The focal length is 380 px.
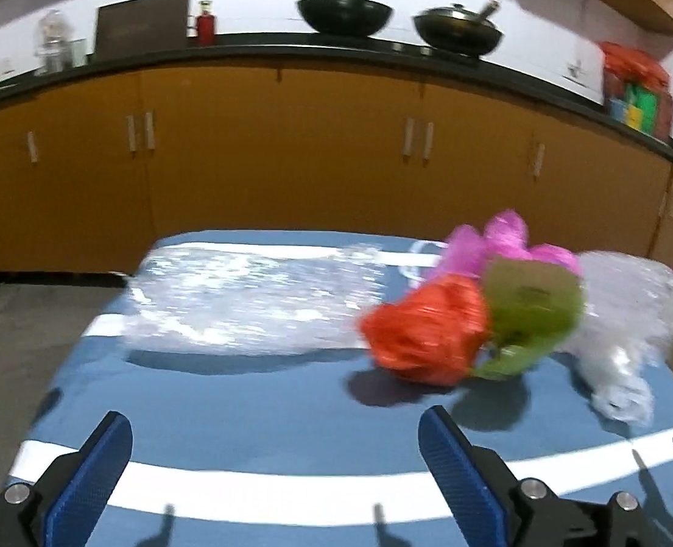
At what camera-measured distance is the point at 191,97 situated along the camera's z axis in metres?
0.871

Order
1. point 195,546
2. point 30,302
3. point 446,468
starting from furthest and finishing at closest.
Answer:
point 30,302 → point 195,546 → point 446,468

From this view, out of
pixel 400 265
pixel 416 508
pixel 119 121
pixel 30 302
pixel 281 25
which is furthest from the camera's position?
pixel 281 25

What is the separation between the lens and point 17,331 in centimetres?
92.0

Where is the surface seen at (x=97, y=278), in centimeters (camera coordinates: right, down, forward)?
(-86.8, 0.1, 117.3)

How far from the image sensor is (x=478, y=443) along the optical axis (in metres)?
0.199

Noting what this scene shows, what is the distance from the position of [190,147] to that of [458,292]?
915 millimetres

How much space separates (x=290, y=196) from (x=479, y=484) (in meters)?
1.015

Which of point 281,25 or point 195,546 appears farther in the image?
point 281,25

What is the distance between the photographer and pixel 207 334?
0.724 feet

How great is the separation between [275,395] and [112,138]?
1011mm

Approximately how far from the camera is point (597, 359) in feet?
0.774

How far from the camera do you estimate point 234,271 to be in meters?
0.290

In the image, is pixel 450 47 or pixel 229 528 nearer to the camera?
pixel 229 528

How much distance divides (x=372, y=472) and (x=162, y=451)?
0.372ft

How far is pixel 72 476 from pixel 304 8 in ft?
4.150

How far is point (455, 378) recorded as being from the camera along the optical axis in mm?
223

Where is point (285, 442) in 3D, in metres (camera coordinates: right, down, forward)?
(-0.026, 0.092, 0.188)

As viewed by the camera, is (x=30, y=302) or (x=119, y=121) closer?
(x=119, y=121)

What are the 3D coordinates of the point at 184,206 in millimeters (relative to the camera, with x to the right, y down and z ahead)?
(-434, -204, 1020)

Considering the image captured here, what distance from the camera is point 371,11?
36.58 inches

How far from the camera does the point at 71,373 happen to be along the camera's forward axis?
0.671ft

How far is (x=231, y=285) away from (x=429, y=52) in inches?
42.87
